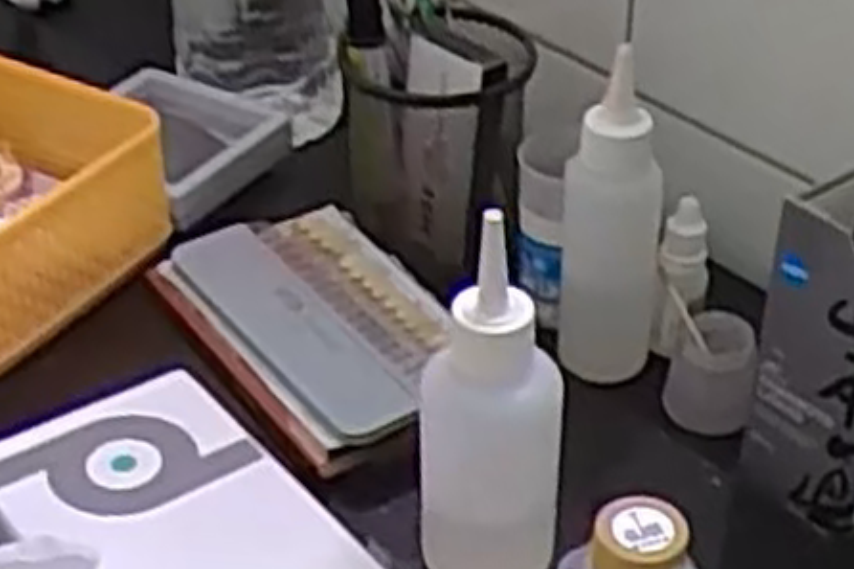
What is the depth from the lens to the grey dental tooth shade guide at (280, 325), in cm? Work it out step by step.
Opposite edges: (228, 225), (411, 424)
Actual span parallel to the image plane ≈ 11.2 cm
Span in the image = √((411 − 228)² + (424 − 225)²) = 270 px
Focal length ≈ 1490 px
Depth = focal length × actual span ÷ span in the image = 1490 × 11.2 ÷ 270 = 61.8 cm
